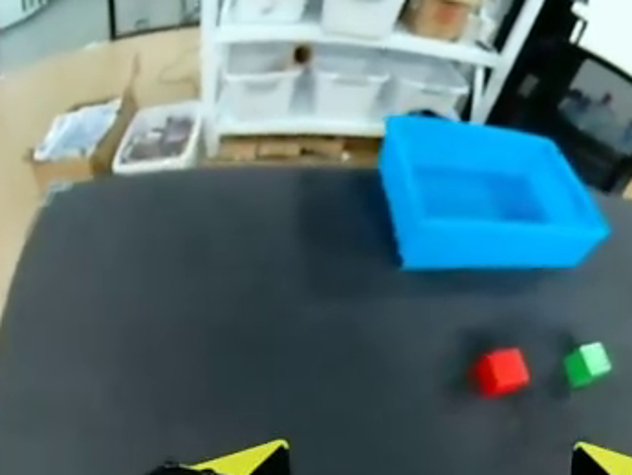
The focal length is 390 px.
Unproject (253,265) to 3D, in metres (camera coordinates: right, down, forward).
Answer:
(-0.056, 0.023, 0.346)

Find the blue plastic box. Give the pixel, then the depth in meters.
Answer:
(488, 241), 0.329 meters

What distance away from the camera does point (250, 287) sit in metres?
0.33

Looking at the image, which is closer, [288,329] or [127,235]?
[288,329]

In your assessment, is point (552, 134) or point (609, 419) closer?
point (609, 419)

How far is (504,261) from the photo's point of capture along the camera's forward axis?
1.175 ft

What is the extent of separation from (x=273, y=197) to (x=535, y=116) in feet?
3.56

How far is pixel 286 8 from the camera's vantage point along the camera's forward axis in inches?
47.03

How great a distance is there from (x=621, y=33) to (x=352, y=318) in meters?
2.38

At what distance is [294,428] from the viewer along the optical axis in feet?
0.83

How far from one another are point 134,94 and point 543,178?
1.54 m

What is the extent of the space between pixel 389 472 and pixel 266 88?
1395 mm

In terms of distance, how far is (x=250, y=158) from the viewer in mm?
1630

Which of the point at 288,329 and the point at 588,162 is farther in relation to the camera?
the point at 588,162

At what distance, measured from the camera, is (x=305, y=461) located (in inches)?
9.40

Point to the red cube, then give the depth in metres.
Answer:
(499, 371), 0.262 metres

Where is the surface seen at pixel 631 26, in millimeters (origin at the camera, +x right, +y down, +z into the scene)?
(1620, -1356, 1439)

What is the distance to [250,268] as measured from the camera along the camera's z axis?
343 mm

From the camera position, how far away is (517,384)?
10.11 inches
